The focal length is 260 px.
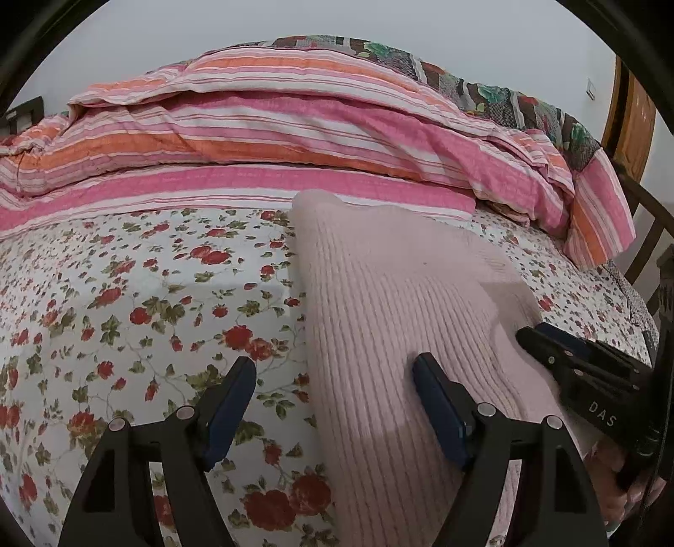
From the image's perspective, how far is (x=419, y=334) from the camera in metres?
0.129

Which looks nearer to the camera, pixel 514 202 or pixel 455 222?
pixel 455 222

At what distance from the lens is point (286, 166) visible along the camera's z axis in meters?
0.349

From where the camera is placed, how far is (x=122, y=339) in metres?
0.132

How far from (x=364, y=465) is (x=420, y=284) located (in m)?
0.110

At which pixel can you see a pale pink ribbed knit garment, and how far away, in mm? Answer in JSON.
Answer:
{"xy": [392, 303], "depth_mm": 141}

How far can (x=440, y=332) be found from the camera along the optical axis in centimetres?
13.2

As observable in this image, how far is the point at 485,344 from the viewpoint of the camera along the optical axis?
129 mm

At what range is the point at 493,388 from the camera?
0.358ft

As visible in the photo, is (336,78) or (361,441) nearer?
(361,441)

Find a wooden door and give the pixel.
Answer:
[632, 122]

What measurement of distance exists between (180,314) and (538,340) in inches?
9.87

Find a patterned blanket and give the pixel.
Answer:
(485, 93)

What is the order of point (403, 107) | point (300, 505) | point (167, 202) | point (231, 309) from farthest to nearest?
1. point (403, 107)
2. point (167, 202)
3. point (231, 309)
4. point (300, 505)

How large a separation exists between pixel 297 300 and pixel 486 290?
0.475 feet

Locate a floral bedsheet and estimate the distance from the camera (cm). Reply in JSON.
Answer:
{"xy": [127, 295], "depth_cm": 16.0}

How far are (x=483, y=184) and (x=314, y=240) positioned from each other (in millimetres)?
366

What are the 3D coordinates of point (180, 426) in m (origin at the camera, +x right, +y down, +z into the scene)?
(-0.048, 0.042, 0.064)

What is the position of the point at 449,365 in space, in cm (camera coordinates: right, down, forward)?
(5.9, 3.7, 11.8)

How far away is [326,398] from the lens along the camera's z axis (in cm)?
11.2

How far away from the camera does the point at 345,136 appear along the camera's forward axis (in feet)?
1.050
